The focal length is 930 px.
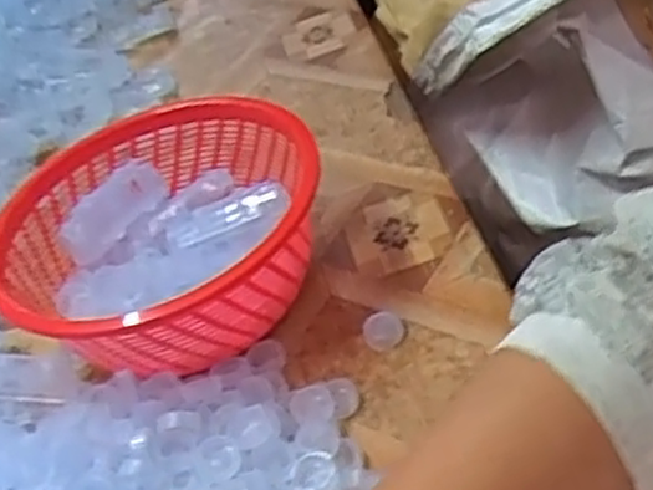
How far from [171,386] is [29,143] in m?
0.311

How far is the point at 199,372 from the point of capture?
488 millimetres

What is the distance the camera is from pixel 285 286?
1.587 ft

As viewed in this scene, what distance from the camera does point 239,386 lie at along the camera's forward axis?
46.7cm

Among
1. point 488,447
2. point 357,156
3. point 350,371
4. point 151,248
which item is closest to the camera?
point 488,447

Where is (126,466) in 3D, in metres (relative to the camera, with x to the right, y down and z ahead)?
(-0.091, 0.101, 0.424)

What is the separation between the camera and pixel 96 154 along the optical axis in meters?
0.556

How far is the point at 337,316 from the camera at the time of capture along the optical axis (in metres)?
0.506

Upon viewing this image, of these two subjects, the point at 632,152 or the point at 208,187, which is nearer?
the point at 208,187

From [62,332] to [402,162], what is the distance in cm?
24.4

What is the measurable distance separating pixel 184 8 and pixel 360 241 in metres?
0.389

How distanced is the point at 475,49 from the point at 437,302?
238 mm

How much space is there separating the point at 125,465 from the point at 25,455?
48mm

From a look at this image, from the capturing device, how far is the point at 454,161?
0.797 metres

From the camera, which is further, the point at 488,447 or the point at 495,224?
the point at 495,224

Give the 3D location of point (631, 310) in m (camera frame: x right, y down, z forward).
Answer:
(0.102, 0.022, 0.309)

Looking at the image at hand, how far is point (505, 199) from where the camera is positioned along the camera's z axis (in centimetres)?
78.2

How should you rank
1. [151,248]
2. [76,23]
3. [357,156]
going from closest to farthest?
[151,248]
[357,156]
[76,23]

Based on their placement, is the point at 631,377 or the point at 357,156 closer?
the point at 631,377

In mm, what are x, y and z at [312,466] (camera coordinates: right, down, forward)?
(-6, 99, 413)

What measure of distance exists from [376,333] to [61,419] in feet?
0.526

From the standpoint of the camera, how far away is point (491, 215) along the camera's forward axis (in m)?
0.781

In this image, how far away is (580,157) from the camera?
0.716 meters
